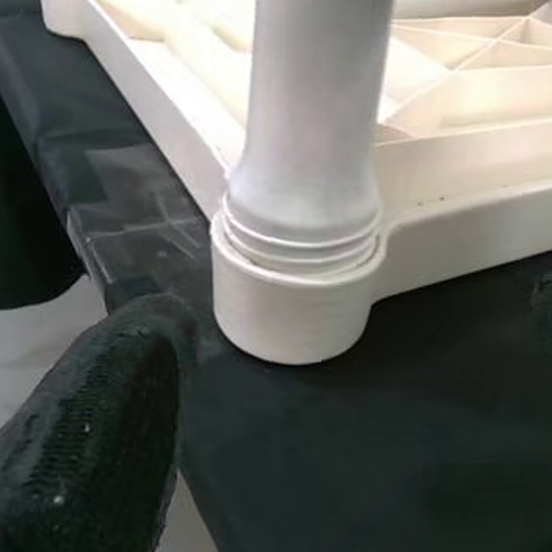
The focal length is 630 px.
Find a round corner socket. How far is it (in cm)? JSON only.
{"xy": [284, 319], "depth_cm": 19.1}
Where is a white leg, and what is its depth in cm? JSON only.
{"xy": [298, 220], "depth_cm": 17.5}
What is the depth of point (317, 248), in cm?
17.7
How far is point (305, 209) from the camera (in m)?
0.17
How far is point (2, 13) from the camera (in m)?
0.40
